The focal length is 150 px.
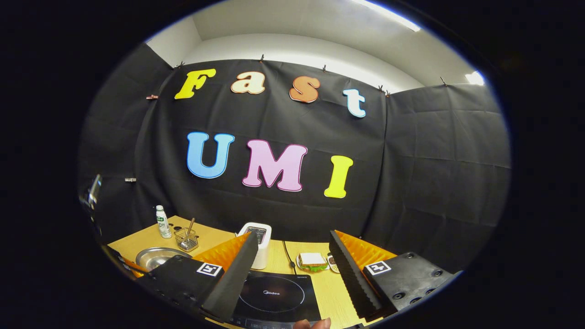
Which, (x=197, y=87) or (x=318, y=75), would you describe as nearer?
(x=197, y=87)

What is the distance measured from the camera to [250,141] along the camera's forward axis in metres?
0.901

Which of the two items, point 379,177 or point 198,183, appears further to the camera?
point 379,177

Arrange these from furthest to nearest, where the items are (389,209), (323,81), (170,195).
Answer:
(323,81) > (389,209) > (170,195)

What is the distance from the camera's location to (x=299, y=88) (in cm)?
96.8

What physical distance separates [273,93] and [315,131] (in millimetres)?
438

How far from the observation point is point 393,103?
40.33 inches

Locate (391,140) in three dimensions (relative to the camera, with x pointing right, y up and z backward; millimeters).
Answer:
(825, 265, -1008)

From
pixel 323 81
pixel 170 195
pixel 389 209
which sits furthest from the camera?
pixel 323 81

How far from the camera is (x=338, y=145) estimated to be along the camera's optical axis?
38.46 inches

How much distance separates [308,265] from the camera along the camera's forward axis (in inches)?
18.85

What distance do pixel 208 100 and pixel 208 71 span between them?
0.367 m

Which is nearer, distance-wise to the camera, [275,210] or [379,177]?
[275,210]

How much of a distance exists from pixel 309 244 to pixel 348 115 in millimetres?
1035

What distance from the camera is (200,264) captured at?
0.060m

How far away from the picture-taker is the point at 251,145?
0.899 m

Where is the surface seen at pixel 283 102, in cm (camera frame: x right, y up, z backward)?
(-6.7, 52.8, -94.7)

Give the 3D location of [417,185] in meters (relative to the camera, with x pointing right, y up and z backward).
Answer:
(0.865, -0.139, -0.744)

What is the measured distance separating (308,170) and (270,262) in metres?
0.651

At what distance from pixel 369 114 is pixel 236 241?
4.257 ft

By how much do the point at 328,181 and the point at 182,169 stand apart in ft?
3.261

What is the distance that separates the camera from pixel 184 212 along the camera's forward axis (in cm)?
79.2

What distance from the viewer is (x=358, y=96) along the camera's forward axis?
103.4cm
